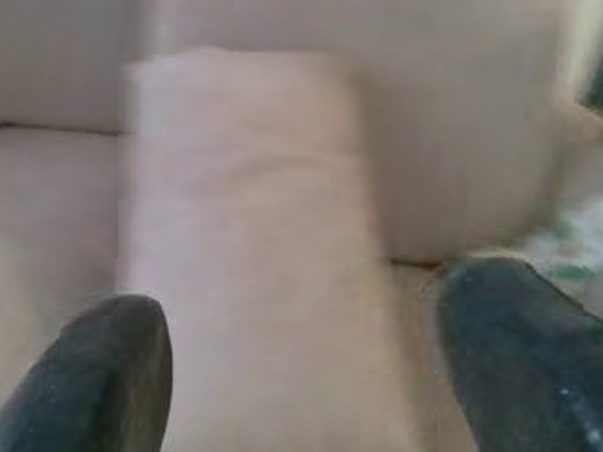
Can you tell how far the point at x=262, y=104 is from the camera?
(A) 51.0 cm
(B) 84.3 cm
(B) 84.3 cm

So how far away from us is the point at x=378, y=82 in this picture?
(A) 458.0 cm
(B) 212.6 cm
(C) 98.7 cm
(C) 98.7 cm

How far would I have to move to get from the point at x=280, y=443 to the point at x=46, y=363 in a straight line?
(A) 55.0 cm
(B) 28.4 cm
(A) 55.0 cm

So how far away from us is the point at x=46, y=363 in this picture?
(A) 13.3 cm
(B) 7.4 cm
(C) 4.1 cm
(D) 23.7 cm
(B) 7.4 cm

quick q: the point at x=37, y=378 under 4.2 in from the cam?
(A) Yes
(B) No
(A) Yes

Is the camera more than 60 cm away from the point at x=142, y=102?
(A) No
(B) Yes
(B) Yes

